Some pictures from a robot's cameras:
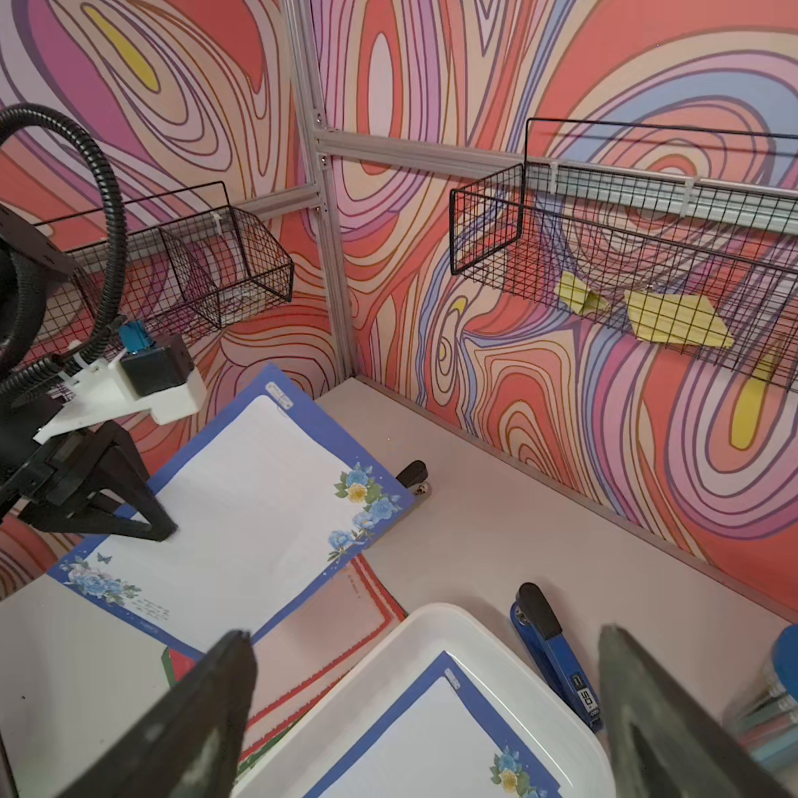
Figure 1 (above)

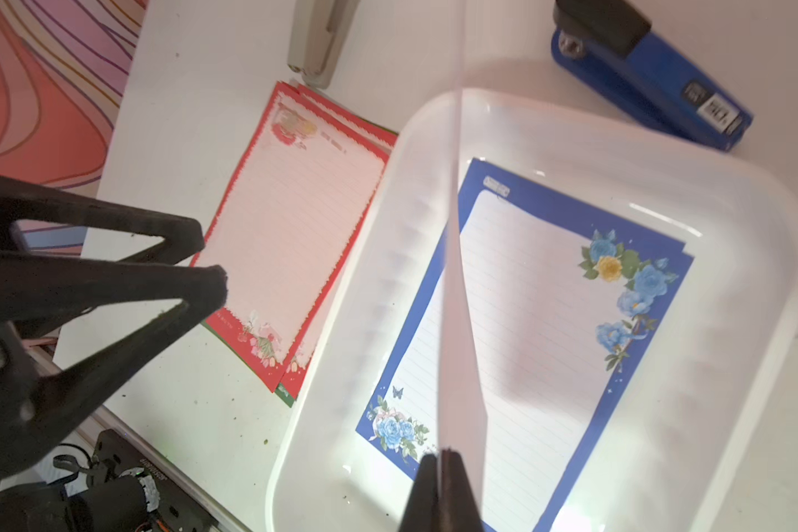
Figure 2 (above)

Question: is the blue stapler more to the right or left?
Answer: right

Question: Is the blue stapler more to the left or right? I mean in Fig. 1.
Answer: right

